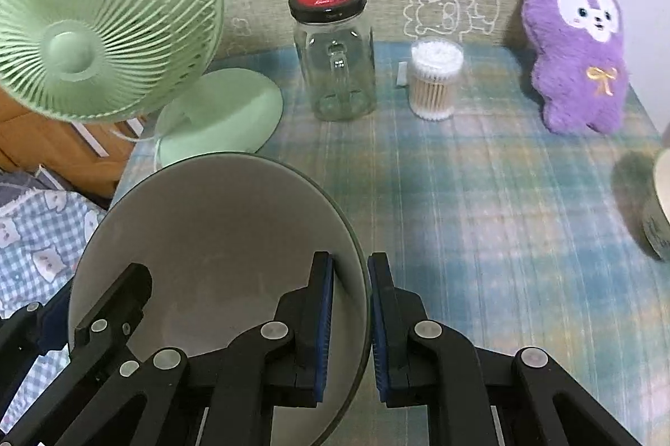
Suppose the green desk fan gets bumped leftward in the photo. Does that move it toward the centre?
no
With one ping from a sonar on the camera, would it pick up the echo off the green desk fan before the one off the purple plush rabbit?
yes
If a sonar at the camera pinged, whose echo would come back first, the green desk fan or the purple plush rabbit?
the green desk fan
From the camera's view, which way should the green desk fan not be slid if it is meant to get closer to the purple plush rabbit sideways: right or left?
left
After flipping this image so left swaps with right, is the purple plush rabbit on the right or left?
left
